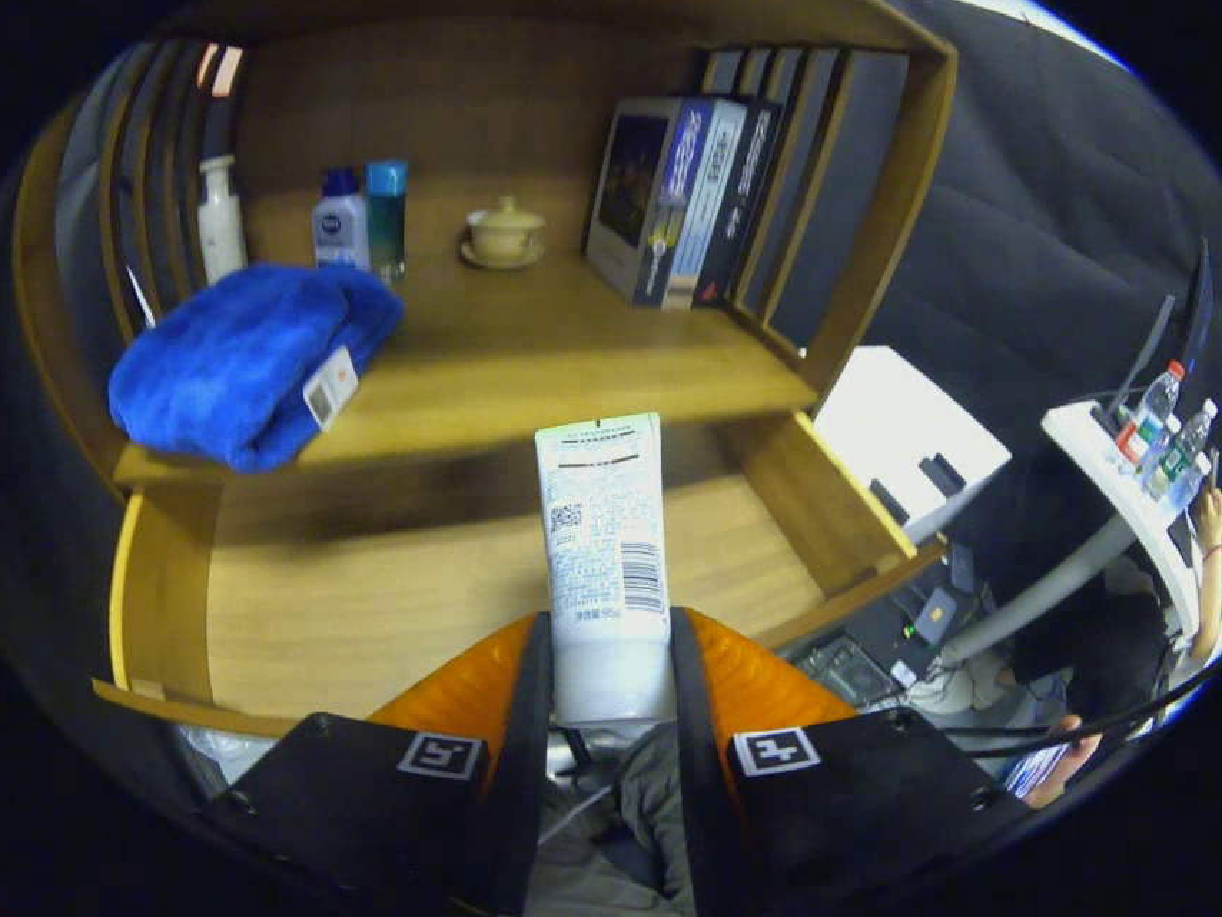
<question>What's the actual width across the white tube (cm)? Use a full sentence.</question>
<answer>Width-wise, the white tube comes in at 3.5 cm.</answer>
